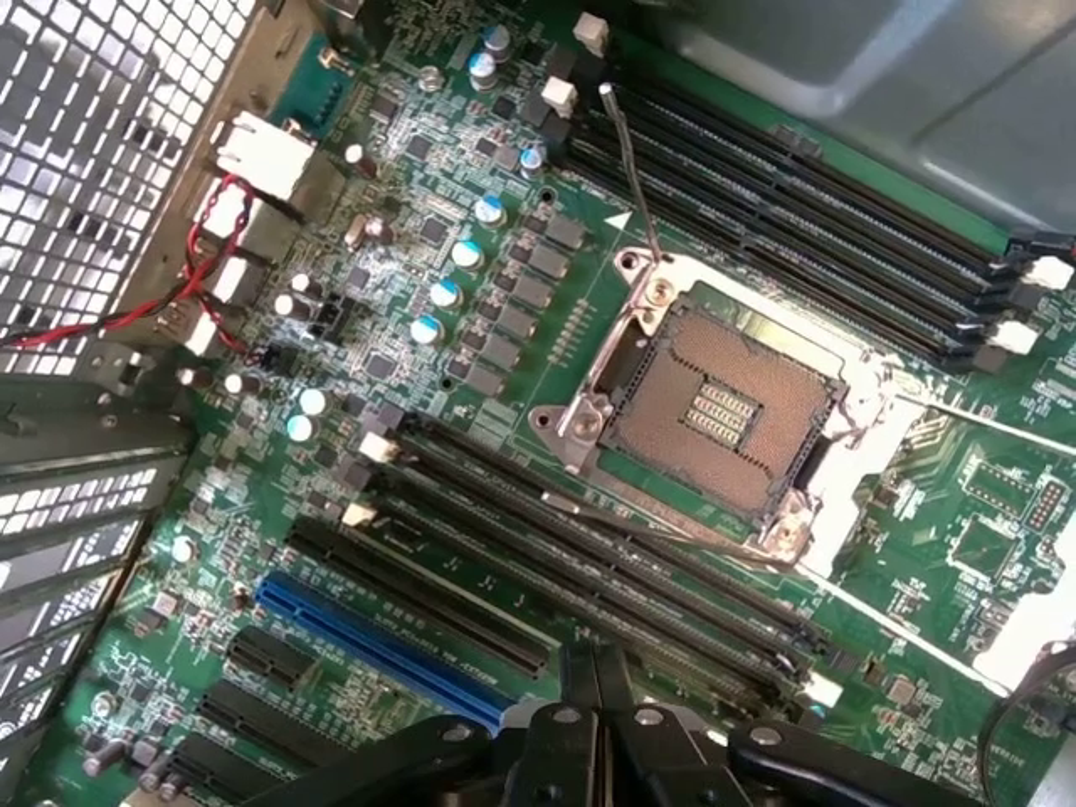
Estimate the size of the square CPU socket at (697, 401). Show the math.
True size ≈ 5.8 cm
Opposite edges: (638, 368), (802, 460)
Size in the image = sqrt((802 - 638)^2 + (460 - 368)^2) = 188 px
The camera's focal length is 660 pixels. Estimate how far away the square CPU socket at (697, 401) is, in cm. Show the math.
Depth = focal length * true size / size in the image = 660 * 5.8 / 188 = 20.4 cm
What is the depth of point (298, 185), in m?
0.185
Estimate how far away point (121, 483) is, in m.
0.187
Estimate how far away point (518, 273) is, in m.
0.208
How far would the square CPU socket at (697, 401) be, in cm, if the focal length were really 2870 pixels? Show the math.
Depth = focal length * true size / size in the image = 2870 * 5.8 / 188 = 88.5 cm
